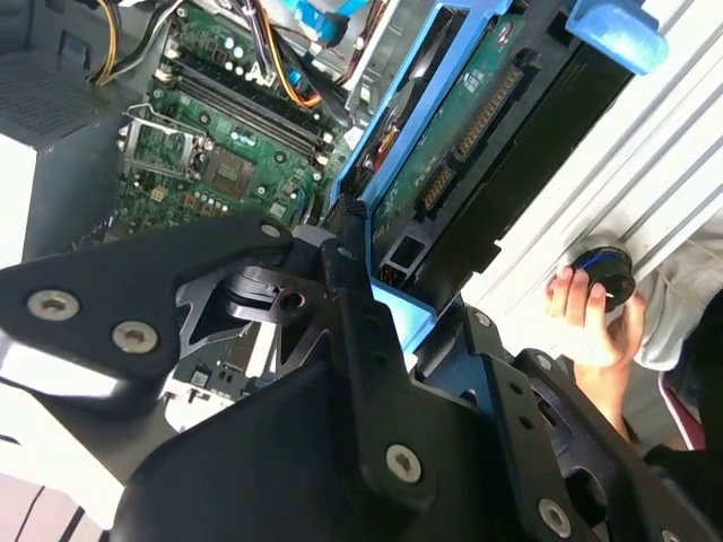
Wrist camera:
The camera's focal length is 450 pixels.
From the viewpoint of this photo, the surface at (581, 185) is 44.5 cm away.
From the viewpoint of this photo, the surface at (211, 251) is 9.2 cm away.
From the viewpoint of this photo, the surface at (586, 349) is 47.1 cm away.
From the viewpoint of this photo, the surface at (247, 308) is 10.9 cm away.
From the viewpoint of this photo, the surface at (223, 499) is 5.5 cm away.
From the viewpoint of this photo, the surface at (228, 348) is 42.8 cm away.
